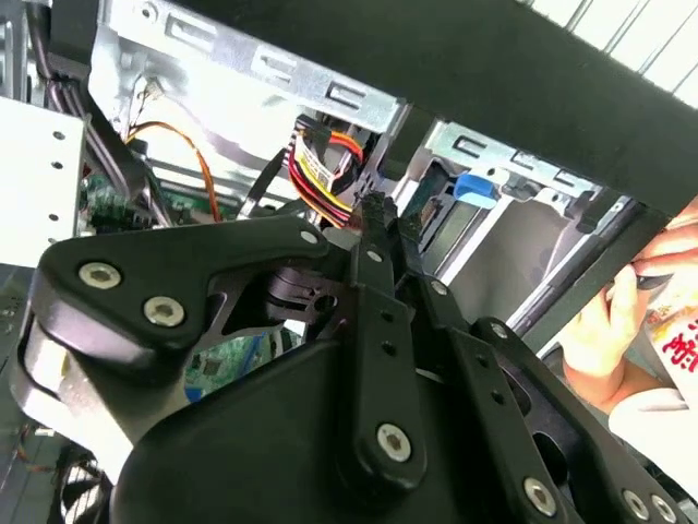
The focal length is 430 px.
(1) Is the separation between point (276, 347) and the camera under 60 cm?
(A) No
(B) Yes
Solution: (B) Yes
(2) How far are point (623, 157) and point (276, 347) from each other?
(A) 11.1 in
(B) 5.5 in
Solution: (A) 11.1 in
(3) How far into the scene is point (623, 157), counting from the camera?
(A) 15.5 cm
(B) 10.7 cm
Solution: (A) 15.5 cm
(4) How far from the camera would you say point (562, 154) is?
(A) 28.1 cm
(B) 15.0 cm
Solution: (B) 15.0 cm
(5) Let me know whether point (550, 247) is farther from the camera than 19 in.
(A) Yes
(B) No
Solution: (B) No
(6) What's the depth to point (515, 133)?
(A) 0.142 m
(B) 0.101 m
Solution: (A) 0.142 m
